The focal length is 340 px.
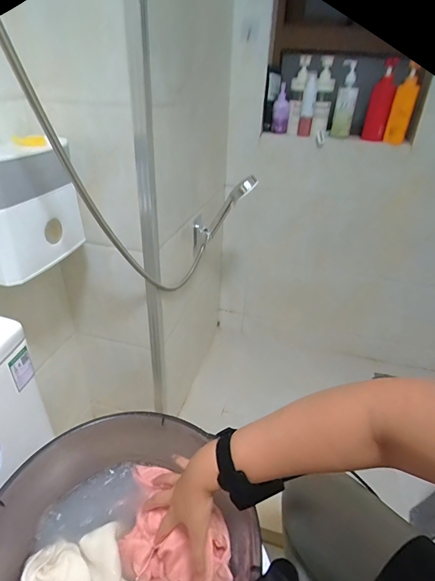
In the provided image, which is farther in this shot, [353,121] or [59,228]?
[353,121]

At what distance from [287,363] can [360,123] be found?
1.178m

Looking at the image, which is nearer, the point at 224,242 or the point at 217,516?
the point at 217,516

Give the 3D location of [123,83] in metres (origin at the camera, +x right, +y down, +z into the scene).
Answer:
(-0.178, -0.392, 0.646)

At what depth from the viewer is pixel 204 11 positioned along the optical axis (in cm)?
115.4

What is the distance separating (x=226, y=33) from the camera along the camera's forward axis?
124.5cm

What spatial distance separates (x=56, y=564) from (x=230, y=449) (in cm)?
33.4

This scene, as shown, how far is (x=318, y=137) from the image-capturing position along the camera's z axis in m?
1.404

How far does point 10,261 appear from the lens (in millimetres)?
579

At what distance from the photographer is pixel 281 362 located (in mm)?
1830

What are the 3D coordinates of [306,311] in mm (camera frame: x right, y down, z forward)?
(434, 101, 1659)

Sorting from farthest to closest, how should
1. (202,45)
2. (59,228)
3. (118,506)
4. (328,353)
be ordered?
(328,353), (202,45), (59,228), (118,506)

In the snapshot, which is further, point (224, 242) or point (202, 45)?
point (224, 242)

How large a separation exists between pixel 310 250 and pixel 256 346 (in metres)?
0.657

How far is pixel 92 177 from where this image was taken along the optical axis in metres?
0.730

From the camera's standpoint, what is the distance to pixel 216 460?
40.5 centimetres

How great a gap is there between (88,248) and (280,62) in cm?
112.6

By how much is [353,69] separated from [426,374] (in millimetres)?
1358

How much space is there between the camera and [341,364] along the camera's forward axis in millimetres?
1712

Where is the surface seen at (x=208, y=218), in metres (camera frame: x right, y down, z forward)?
(-0.031, -0.253, 1.202)

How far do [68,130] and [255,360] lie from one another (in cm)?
147.0

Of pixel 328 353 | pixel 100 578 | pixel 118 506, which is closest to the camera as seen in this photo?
pixel 100 578

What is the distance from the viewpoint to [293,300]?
164.0 cm
